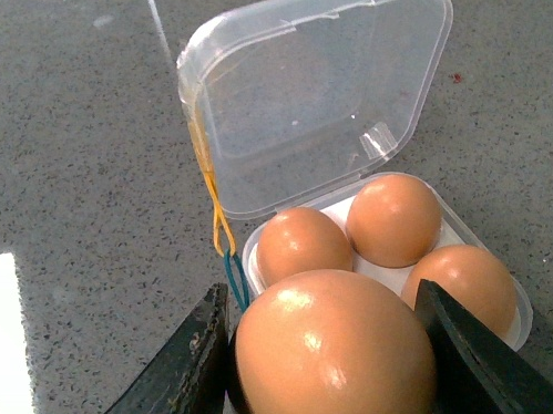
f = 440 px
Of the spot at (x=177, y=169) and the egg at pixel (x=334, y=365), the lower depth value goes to the egg at pixel (x=334, y=365).
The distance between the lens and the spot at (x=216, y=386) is 3.4 in.
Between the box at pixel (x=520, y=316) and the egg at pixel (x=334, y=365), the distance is 5.6 in.
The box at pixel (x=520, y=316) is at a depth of 7.1 in.
